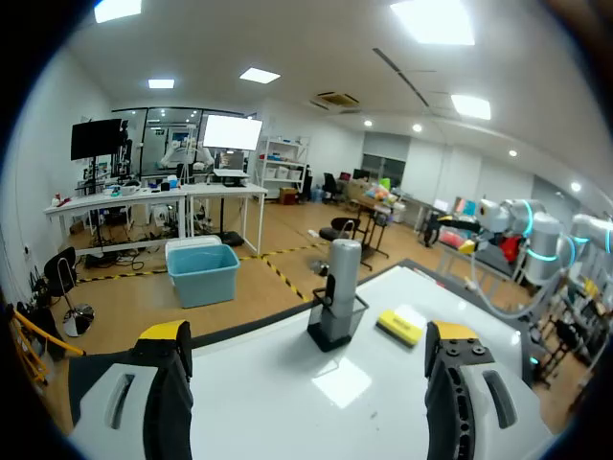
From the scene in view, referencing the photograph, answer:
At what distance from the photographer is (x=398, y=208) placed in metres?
2.345

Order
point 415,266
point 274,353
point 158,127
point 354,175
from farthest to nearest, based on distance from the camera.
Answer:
point 354,175, point 158,127, point 415,266, point 274,353

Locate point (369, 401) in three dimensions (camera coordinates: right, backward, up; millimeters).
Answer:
(92, -237, -262)

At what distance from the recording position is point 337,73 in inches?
92.23

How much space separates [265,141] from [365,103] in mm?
2426

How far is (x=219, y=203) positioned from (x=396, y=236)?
3.770 m

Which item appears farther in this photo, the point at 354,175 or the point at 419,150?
the point at 354,175

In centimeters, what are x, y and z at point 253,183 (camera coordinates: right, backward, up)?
(-141.6, -469.0, 131.8)

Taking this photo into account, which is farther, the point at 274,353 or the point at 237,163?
the point at 237,163

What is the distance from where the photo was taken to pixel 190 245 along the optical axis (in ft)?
4.791

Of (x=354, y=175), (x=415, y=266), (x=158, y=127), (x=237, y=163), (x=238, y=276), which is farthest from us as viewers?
(x=354, y=175)

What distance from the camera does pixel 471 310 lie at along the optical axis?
0.490 meters

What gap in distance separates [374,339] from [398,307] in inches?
6.25

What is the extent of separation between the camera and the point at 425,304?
0.514 meters

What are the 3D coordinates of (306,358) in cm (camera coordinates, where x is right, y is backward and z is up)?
(-1.0, -31.2, -21.3)

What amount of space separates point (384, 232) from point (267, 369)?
4074 mm

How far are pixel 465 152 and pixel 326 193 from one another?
13.013 ft

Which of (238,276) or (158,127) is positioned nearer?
(238,276)

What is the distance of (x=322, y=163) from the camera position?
5.378 m

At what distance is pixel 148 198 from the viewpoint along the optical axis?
1196 millimetres

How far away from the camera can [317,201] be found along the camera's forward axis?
5480mm

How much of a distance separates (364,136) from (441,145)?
2.464 metres

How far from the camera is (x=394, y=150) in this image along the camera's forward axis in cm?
484.0
